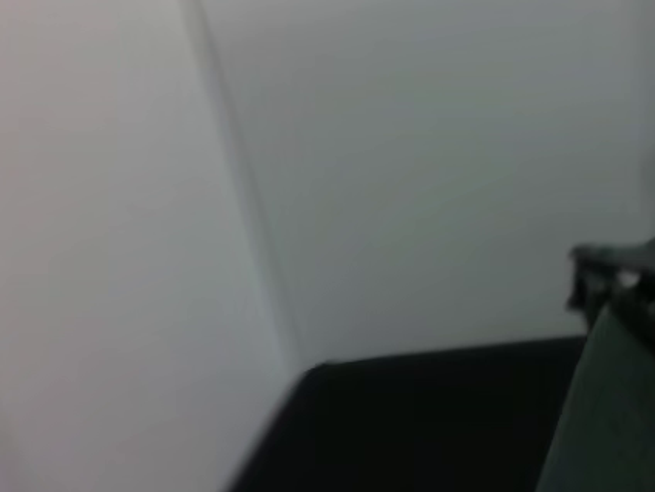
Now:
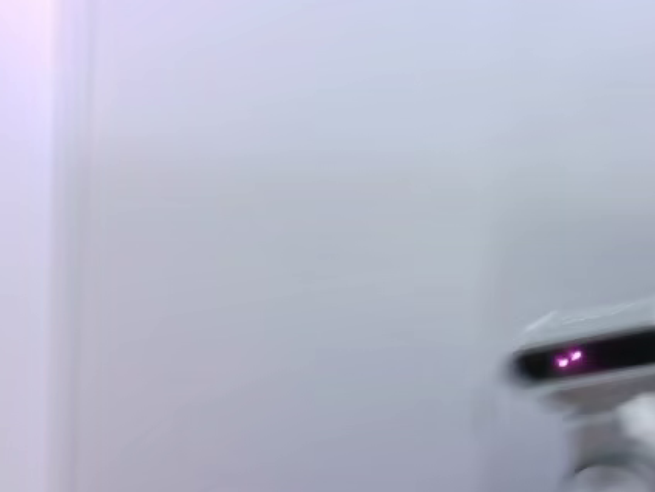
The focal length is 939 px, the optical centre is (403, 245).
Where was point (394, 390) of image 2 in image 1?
[567, 205]
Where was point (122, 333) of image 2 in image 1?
[307, 203]
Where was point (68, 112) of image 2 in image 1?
[198, 13]
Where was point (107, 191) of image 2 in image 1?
[255, 78]
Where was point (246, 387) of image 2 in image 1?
[429, 228]
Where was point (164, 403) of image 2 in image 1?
[360, 254]
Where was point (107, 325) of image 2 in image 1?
[292, 199]
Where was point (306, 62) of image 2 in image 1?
out of view
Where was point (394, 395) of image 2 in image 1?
[568, 209]
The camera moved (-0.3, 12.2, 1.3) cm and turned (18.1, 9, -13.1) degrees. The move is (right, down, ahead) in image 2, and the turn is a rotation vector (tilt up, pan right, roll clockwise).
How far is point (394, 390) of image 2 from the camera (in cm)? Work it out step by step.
Same point in image 1: (567, 205)
Lens distortion: small
With the camera's turn undone = (567, 205) rotated by (-18.1, -9, 13.1) degrees = (392, 527)
Disparity in y = 527 - 390 = 137 px
Pixels from centre = 527 - 245 = 282 px
Depth = (focal length * move down - pixels from centre * move ahead) / disparity = (939 * 12.2 - 282 * 1.3) / 137 = (11455.8 - 366.6) / 137 = 11089.2 / 137 = 80.9 cm
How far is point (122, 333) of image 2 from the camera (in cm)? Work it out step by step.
Same point in image 1: (307, 203)
Lens distortion: small
With the camera's turn undone = (307, 203) rotated by (-18.1, -9, 13.1) degrees = (126, 467)
Disparity in y = 467 - 333 = 134 px
Pixels from centre = 467 - 245 = 222 px
Depth = (focal length * move down - pixels from centre * move ahead) / disparity = (939 * 12.2 - 222 * 1.3) / 134 = (11455.8 - 288.6) / 134 = 11167.2 / 134 = 83.3 cm
